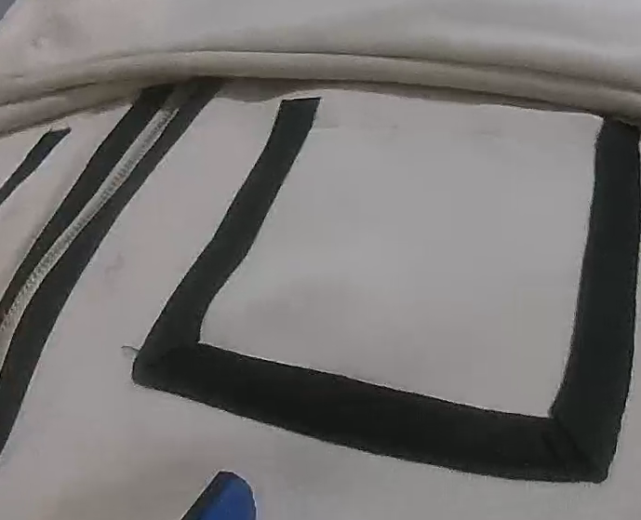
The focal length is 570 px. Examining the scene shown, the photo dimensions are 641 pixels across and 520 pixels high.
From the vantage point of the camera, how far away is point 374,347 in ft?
0.439

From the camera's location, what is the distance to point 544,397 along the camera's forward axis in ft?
0.372

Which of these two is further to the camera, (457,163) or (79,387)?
(457,163)

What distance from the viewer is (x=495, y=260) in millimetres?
142

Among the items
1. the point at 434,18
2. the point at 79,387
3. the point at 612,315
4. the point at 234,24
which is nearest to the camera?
the point at 612,315

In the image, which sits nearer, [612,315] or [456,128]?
[612,315]

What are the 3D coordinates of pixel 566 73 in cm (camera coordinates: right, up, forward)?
(7.9, 6.5, 17.4)

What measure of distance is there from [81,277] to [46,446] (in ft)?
0.187

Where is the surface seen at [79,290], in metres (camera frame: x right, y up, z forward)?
(-0.077, -0.007, 0.170)

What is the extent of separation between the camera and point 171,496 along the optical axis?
118 millimetres

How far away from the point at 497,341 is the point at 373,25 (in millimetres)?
142

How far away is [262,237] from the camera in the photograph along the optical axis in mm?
165

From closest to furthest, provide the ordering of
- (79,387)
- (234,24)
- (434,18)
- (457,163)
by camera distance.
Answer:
(79,387) → (457,163) → (434,18) → (234,24)

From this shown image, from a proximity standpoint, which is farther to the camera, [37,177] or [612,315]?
[37,177]

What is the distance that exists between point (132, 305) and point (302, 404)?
0.063 metres

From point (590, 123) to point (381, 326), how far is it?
0.320 feet

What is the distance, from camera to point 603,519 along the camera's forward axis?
0.301 feet

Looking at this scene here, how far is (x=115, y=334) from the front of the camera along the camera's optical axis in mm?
153

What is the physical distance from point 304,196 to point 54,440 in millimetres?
99

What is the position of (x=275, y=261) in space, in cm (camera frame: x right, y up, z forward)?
(-1.2, 0.0, 15.7)

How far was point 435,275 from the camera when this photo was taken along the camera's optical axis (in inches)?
5.62

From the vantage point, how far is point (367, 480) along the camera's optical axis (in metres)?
0.110

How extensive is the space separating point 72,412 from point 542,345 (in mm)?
121
